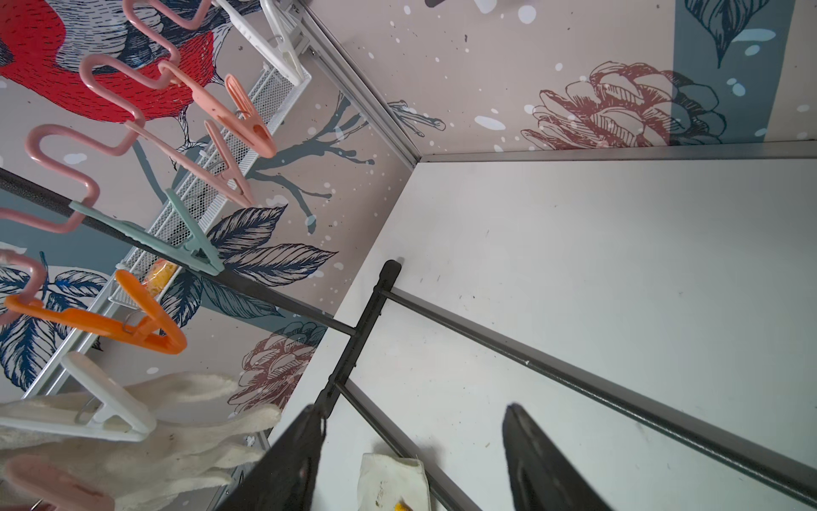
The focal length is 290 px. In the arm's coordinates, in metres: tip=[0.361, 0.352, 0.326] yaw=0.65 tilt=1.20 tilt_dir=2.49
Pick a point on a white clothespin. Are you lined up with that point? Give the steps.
White clothespin: at (123, 421)
Where the gripper would land if lowered vertically: (583, 467)
Error right in the image ≈ -0.200 m
Error up in the image ≈ 0.011 m
Image right, in the arm's axes = (cos(yaw), sin(yaw)) = (cos(0.65), sin(0.65)) = (0.796, 0.605)
Image up, in the arm's axes = (-sin(yaw), cos(yaw)) = (-0.605, 0.796)
Move = error right × image right + error up × image up = -0.200 × (0.796, 0.605) + 0.011 × (-0.605, 0.796) = (-0.166, -0.112) m
New position = tip + move = (0.361, 0.352) + (-0.166, -0.112) = (0.195, 0.240) m
Distance to move = √((-0.166)² + (-0.112)²) = 0.200 m
Lined up (within 0.02 m)? 0.200 ≥ 0.02, so no
